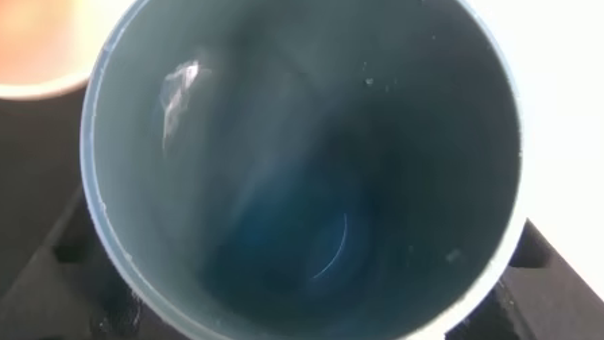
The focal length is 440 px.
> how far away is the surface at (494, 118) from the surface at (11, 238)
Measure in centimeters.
23.5
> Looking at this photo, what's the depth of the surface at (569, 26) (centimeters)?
42.3
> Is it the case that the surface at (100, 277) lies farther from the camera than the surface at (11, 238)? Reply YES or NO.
NO.
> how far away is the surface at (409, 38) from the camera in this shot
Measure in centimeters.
9.0
